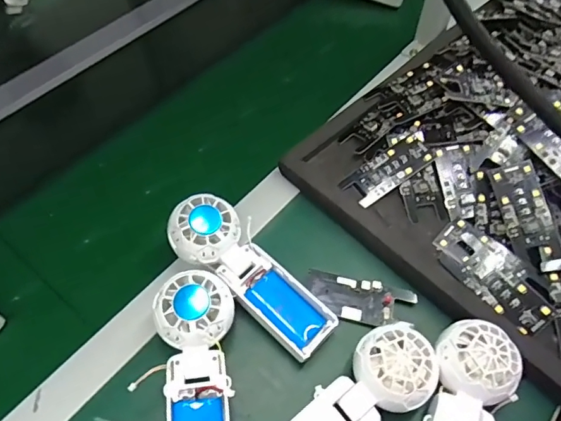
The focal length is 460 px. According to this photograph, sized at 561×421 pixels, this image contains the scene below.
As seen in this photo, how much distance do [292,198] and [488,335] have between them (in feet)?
0.757

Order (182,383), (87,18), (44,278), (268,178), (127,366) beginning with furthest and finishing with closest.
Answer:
(87,18)
(268,178)
(44,278)
(127,366)
(182,383)

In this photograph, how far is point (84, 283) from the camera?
17.54 inches

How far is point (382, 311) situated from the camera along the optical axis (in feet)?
1.355

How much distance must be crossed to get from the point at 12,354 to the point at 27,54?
0.889 meters

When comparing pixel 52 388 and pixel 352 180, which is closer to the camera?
pixel 52 388

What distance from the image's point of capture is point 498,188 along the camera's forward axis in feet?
1.496

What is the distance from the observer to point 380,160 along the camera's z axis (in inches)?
19.05

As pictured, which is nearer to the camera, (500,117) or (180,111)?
(500,117)

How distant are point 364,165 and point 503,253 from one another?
0.158 meters

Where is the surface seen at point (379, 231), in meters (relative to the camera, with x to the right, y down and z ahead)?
(0.095, 0.020, 0.442)

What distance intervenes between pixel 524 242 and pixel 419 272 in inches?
4.21

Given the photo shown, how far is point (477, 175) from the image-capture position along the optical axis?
0.469 m

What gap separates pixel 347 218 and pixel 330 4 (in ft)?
1.330

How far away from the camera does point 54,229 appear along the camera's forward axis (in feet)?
1.540

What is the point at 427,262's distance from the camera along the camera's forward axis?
1.406 ft

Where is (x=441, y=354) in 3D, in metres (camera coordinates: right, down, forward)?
(0.127, 0.113, 0.365)

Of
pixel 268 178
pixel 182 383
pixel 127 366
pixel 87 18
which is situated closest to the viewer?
pixel 182 383

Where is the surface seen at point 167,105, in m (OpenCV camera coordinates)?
(-0.130, -0.120, 0.532)

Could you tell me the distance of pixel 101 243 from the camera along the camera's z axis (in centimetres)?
47.0

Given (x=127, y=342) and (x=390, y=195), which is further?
(x=390, y=195)

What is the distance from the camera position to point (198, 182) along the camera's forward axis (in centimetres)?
52.3

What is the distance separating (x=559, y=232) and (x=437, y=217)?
0.110 meters
